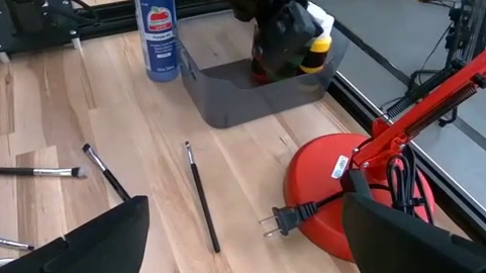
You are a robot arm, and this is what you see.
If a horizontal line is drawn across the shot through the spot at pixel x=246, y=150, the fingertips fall below it.
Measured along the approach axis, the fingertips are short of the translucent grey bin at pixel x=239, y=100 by 0.29 m.
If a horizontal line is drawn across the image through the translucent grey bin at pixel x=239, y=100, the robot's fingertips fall below it.
